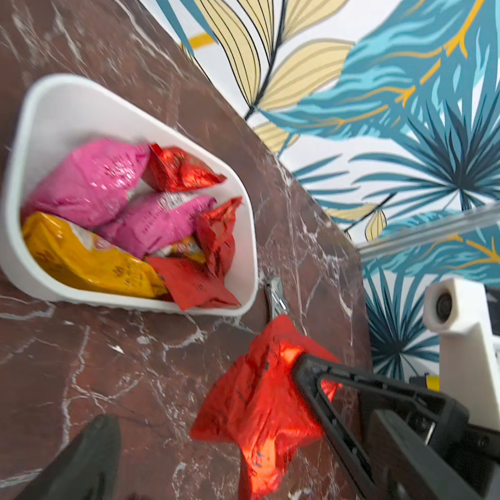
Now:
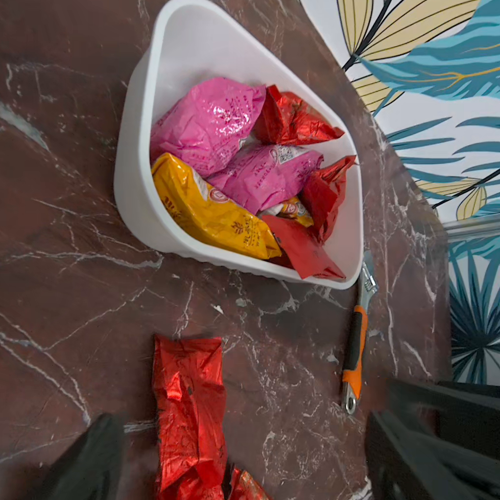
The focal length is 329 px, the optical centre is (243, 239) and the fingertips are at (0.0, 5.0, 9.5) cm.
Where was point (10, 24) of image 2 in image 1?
out of view
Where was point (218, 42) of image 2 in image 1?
[98, 110]
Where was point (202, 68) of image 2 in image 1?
[89, 130]
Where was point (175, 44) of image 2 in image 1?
[53, 114]
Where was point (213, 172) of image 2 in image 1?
[101, 222]
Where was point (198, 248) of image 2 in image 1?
[76, 295]
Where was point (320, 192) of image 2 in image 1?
[204, 232]
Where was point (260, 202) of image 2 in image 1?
[147, 246]
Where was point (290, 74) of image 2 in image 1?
[171, 132]
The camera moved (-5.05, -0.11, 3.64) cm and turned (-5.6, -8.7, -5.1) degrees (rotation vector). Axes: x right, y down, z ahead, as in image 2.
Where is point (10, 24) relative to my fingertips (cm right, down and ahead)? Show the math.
Match in image 1: out of view, so can't triangulate
Estimated depth ≈ 19.4 cm
Right of the camera ≈ -13.8 cm
Down from the camera ≈ -11.9 cm
From the fingertips = (right, down, depth) - fingertips = (-13.8, -11.9, 19.4) - (0.0, 5.0, 9.5) = (-13.8, -16.9, 9.9) cm
Between the fingers? no
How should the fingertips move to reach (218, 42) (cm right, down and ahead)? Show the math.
Match in image 1: (98, 110)
Lens distortion: small
Without the rotation = (98, 110) rotated by (5.6, 8.7, 5.1) degrees = (162, 69)
Shift in x = 162 - 218 = -56 px
Pixels from centre = 162 - 243 = -81 px
Depth = (focal length * move right - pixels from centre * move ahead) / shift = (329 * (-5.05) - (-81) * 3.64) / (-56) = (-1661.45 - (-294.84)) / (-56) = -1366.61 / (-56) = 24.4 cm
Right of the camera ≈ -1.8 cm
Down from the camera ≈ -13.7 cm
From the fingertips = (right, down, depth) - fingertips = (-1.8, -13.7, 24.4) - (0.0, 5.0, 9.5) = (-1.8, -18.7, 14.9) cm
Between the fingers? no
